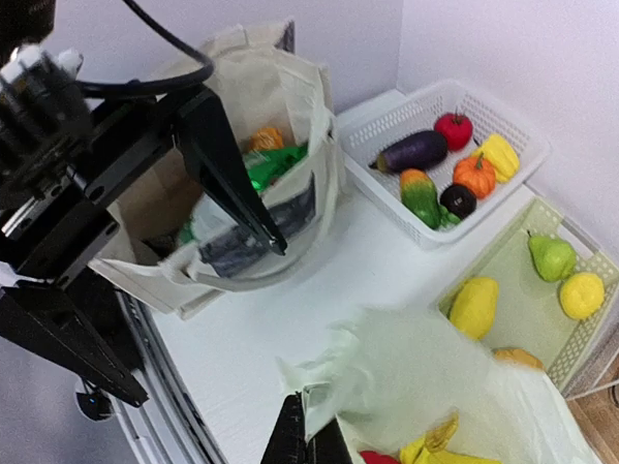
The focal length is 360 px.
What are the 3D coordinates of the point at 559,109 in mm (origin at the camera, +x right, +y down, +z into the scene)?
(440, -215, 493)

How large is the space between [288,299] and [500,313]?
0.329 metres

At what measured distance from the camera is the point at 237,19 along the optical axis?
1.601 ft

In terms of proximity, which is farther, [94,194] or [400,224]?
[400,224]

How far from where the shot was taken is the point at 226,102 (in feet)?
1.636

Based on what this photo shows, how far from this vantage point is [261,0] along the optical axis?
0.487 metres

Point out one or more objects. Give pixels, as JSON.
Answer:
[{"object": "red apple", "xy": [382, 463]}, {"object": "pale-green plastic bag", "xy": [419, 376]}]

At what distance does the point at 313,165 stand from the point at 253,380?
30.9 cm

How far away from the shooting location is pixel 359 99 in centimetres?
79.0

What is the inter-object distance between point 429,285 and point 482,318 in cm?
10.9

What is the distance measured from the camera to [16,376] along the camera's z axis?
45.3 cm

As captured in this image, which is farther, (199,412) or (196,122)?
(199,412)

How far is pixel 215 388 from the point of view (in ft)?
1.510

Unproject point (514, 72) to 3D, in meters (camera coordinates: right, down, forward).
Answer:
(0.377, -0.291, 0.534)

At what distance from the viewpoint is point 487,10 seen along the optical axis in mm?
501

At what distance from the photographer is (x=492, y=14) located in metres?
0.498

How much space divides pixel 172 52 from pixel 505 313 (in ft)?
2.120

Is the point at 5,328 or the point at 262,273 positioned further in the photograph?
the point at 262,273
